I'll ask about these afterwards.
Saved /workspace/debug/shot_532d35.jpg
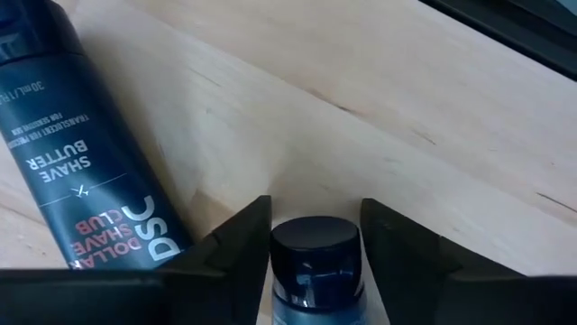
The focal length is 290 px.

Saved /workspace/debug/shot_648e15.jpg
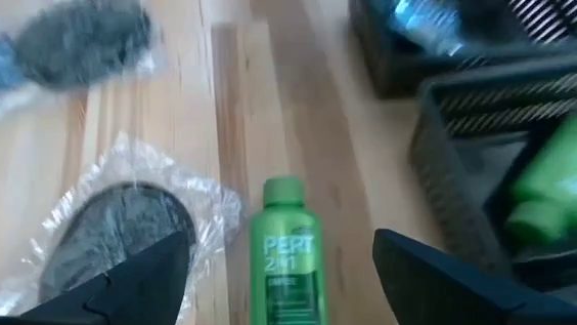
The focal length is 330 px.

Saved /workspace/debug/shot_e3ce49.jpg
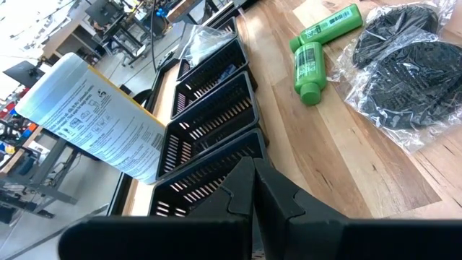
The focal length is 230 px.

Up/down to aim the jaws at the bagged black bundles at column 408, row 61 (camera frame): Up
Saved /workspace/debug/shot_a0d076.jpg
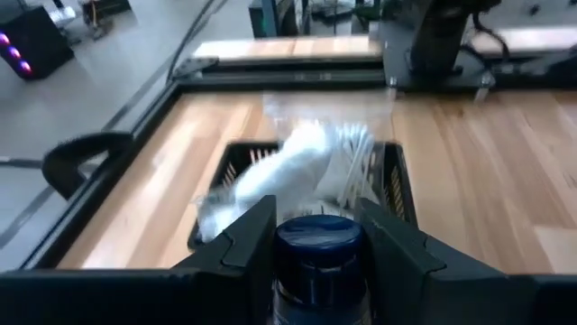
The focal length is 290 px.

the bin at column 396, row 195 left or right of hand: Right
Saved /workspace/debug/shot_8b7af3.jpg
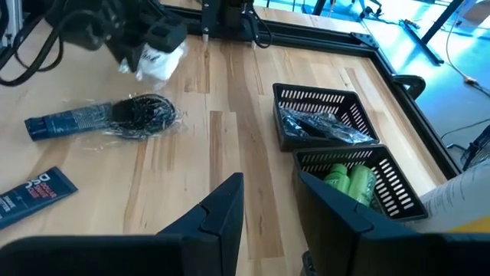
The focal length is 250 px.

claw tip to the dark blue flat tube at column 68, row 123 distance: 0.327 metres
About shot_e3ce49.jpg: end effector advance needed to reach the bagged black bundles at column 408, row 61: 0.135 metres
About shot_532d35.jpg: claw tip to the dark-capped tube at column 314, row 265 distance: 0.031 metres
